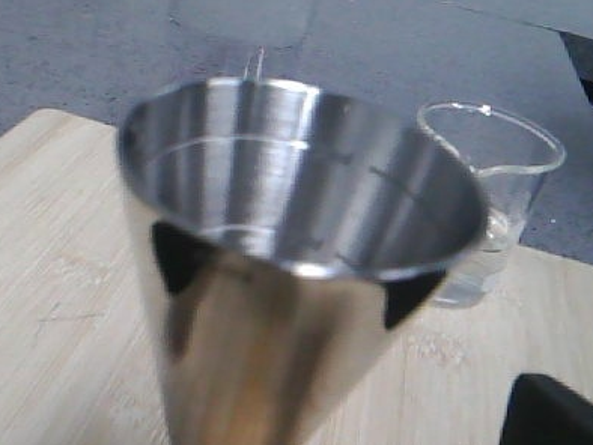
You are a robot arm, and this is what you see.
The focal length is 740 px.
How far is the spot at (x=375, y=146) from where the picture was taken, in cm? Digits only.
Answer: 11.2
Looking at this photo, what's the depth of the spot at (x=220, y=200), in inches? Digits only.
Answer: 4.4
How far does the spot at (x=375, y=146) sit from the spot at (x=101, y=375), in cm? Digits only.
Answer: 13.1
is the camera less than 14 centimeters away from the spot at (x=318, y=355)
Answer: Yep
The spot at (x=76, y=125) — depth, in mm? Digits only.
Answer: 327
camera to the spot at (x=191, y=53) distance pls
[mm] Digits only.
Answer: 483
